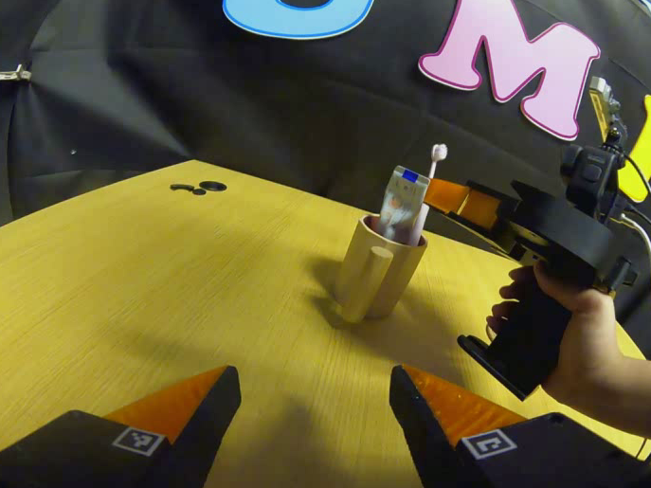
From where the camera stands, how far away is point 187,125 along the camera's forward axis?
0.56 m

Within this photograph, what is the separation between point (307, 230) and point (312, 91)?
28.9cm

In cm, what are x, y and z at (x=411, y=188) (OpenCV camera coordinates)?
(8.3, -6.0, 27.7)

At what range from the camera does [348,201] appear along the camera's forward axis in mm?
621

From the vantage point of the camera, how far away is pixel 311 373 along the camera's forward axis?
0.23 m

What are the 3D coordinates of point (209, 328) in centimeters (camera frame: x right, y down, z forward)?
(-10.2, 8.5, 24.5)

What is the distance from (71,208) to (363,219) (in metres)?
0.41

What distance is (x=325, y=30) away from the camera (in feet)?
1.30

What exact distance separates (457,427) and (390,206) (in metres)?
0.24

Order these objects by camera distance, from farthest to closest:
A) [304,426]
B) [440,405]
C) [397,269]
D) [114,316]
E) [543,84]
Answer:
[543,84] → [397,269] → [114,316] → [304,426] → [440,405]

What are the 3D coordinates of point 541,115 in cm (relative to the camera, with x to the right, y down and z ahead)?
(40.7, -27.0, 41.1)

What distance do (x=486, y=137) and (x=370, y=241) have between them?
38.5 centimetres

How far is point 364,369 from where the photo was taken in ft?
0.82

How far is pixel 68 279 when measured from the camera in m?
0.23

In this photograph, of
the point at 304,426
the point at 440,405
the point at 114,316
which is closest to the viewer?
the point at 440,405

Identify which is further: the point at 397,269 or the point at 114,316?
the point at 397,269

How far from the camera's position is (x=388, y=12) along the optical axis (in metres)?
0.36

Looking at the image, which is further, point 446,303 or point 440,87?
point 440,87

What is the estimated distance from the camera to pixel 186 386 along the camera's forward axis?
11.2 cm

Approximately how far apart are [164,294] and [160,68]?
1.774 ft

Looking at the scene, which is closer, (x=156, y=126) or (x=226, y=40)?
(x=226, y=40)

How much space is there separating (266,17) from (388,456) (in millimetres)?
681

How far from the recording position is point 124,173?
22.61 inches
